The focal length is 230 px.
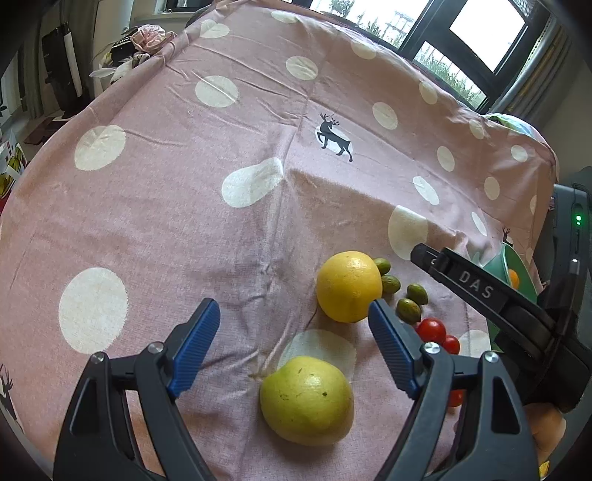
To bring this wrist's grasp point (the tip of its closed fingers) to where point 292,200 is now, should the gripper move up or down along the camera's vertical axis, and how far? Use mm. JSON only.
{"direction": "up", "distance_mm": 72}

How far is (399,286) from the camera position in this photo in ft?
0.673

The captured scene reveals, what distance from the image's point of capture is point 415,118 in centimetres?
42.3

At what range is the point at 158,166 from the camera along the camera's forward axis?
19.4 centimetres

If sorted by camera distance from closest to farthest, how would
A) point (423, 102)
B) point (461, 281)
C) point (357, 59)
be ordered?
point (461, 281) < point (357, 59) < point (423, 102)

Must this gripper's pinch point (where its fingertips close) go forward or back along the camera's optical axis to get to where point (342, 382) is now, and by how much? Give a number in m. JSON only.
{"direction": "back", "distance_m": 0.022}

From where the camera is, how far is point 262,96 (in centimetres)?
30.4

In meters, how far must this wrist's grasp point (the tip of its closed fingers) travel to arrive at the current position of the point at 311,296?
0.054

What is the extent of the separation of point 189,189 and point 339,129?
0.269m

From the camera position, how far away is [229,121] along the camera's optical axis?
265mm

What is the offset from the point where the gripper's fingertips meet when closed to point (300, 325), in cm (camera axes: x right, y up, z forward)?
(0.3, -2.9, 3.5)

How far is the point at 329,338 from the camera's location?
0.168 metres

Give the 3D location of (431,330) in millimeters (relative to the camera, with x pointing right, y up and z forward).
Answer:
(130, -85, 179)

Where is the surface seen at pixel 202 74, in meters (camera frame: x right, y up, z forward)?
(-0.144, 0.255, 0.253)

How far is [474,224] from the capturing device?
392mm

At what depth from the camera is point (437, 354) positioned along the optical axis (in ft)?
0.214

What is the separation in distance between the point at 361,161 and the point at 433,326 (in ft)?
0.834

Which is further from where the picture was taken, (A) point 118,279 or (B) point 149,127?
(B) point 149,127

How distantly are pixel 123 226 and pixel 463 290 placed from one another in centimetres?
24.4

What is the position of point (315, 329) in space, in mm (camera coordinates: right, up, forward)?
(15, -69, 169)

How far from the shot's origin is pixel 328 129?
33.2 centimetres

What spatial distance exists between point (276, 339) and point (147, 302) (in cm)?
9.6

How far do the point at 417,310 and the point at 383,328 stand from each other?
13.0 centimetres

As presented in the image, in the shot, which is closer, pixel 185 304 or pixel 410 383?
pixel 410 383

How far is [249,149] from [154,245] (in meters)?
0.162

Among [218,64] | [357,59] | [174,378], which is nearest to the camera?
[174,378]

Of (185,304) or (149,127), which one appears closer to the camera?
(185,304)
